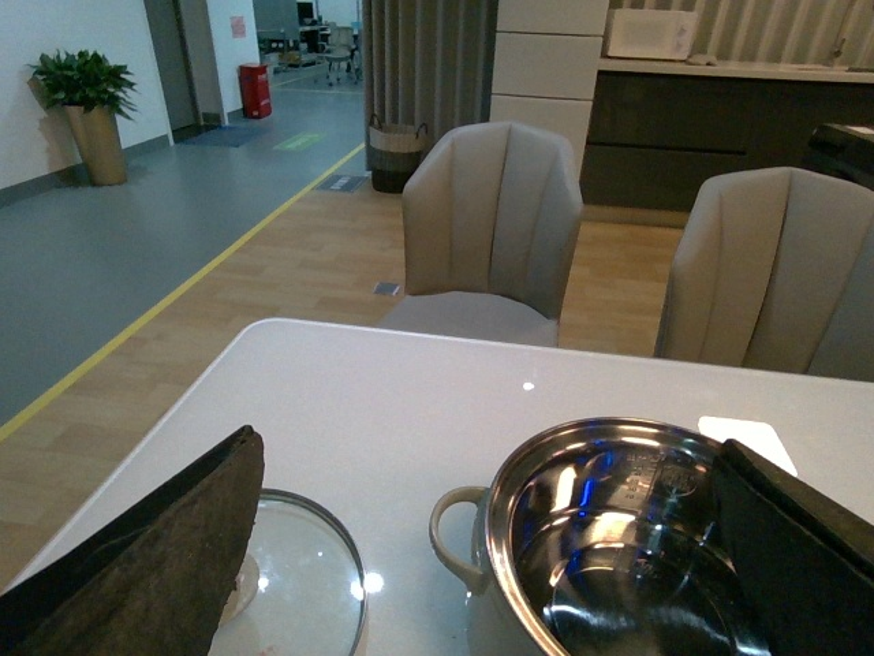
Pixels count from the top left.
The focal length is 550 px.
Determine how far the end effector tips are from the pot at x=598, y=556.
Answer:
Around 15.3 inches.
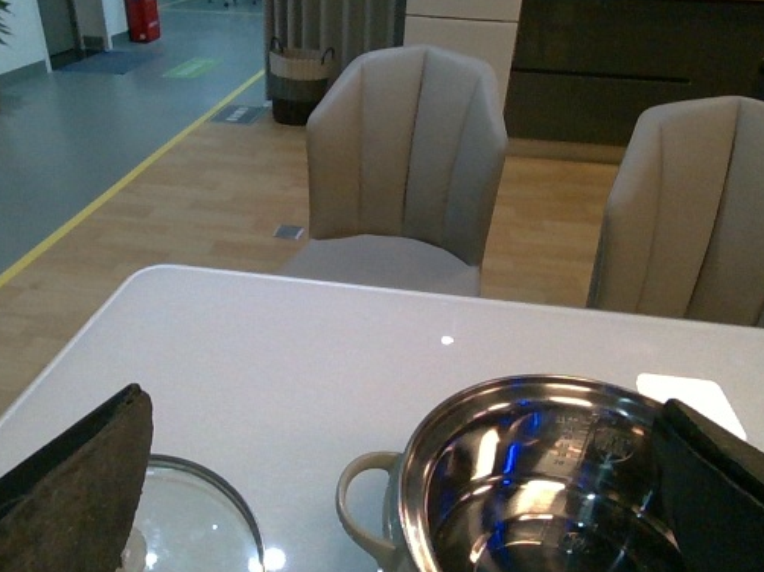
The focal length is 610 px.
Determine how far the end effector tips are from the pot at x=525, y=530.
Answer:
Around 15.3 inches.
